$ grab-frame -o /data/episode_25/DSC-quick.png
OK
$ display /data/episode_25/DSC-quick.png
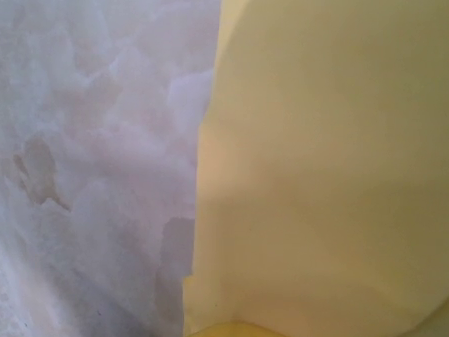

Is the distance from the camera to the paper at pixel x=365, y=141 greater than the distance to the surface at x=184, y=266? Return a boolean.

false

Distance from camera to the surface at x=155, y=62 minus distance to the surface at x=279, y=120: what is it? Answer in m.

0.021 m

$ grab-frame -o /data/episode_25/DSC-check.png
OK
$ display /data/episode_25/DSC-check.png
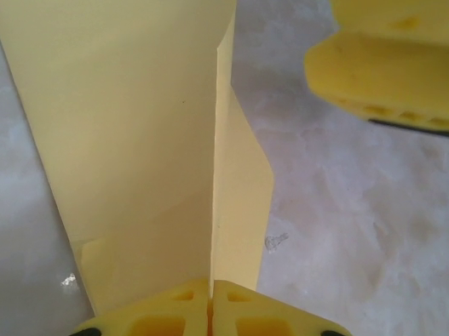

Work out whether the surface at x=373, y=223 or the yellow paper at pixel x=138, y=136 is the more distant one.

the surface at x=373, y=223

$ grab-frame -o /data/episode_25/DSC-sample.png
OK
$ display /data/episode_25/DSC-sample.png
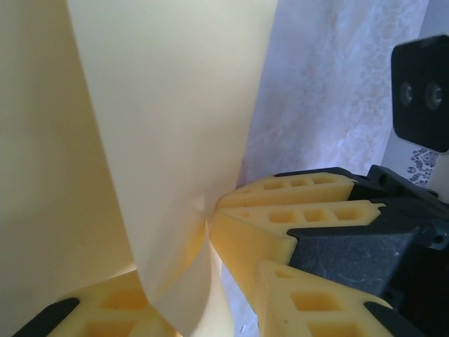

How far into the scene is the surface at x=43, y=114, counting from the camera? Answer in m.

0.065 m

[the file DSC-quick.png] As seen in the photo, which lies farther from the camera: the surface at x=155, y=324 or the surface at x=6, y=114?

the surface at x=6, y=114

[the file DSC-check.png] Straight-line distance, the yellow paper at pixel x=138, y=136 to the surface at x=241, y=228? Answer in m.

0.057 m

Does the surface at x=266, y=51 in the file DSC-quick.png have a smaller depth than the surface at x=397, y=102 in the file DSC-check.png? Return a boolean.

true

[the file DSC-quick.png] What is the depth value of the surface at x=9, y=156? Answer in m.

0.168 m

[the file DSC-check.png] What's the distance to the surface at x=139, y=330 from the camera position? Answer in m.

0.068 m

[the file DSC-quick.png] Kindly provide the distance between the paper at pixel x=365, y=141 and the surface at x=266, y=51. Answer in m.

0.022 m

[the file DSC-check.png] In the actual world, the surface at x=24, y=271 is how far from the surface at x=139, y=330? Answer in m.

0.051 m

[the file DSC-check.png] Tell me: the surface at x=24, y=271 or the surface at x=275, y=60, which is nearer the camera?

the surface at x=24, y=271

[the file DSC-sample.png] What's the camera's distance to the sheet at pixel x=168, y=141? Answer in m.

0.091 m

